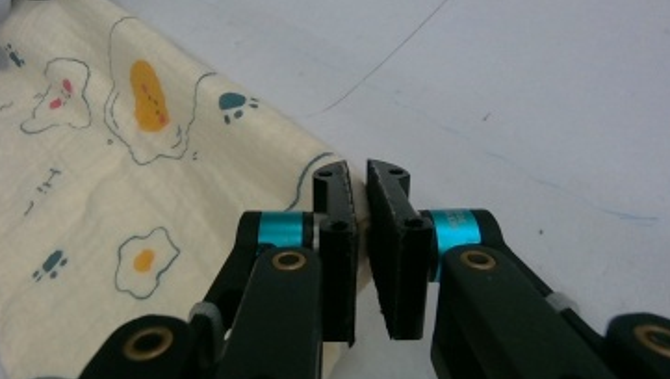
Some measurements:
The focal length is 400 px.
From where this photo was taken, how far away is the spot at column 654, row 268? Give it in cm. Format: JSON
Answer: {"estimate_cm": 12.0}
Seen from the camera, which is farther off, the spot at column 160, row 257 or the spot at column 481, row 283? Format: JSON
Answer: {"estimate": "spot at column 160, row 257"}
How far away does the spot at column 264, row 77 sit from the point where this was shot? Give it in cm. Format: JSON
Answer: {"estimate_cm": 19.9}
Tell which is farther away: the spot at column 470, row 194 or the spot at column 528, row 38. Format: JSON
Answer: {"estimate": "spot at column 528, row 38"}
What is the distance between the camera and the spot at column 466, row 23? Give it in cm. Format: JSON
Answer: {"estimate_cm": 18.4}
